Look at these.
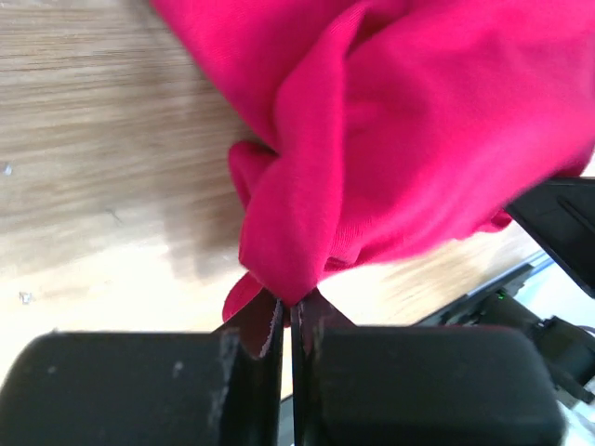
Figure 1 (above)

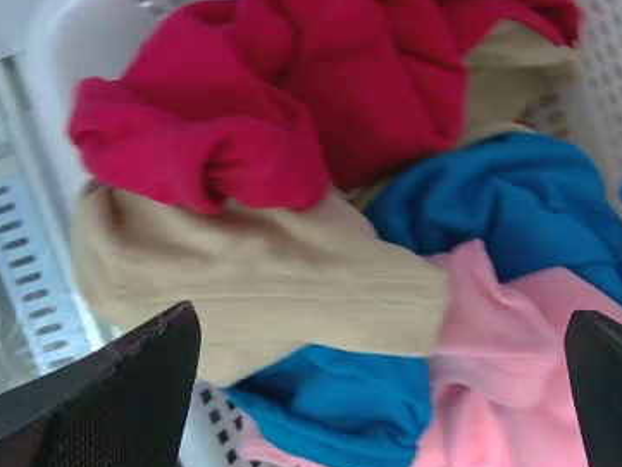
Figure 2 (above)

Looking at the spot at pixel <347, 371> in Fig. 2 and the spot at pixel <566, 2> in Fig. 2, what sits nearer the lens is the spot at pixel <347, 371> in Fig. 2.
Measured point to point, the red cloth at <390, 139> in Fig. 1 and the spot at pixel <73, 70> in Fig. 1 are 107 mm apart.
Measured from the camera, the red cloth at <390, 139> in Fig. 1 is 138 mm away.
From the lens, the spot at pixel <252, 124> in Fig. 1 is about 140 mm away.
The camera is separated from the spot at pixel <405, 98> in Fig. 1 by 139 mm.
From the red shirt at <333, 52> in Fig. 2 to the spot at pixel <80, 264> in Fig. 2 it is 120 mm.
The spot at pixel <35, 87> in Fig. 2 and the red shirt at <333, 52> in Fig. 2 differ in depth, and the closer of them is the red shirt at <333, 52> in Fig. 2.
